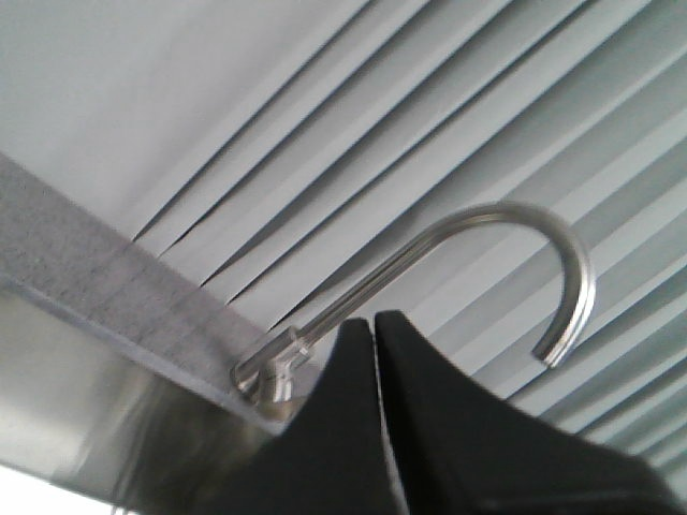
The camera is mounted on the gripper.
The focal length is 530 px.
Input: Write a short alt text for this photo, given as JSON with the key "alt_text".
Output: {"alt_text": "A tilted view of a curved metal faucet beside a sink, with pale ridged panels behind it and a dark shape in the foreground."}
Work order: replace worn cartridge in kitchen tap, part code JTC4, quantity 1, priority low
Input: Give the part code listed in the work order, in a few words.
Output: Part code JTC4
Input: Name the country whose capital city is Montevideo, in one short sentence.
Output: Montevideo is the capital of Uruguay.
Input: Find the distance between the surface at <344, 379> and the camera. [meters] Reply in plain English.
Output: It's roughly 0.087 meters from the lens.
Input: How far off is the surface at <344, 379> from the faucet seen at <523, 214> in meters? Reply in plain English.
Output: My estimate is 0.383 meters.
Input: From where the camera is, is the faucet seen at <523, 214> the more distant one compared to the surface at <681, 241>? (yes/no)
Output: No
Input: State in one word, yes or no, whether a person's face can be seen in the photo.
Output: No
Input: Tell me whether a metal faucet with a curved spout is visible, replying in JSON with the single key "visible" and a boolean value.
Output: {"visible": true}
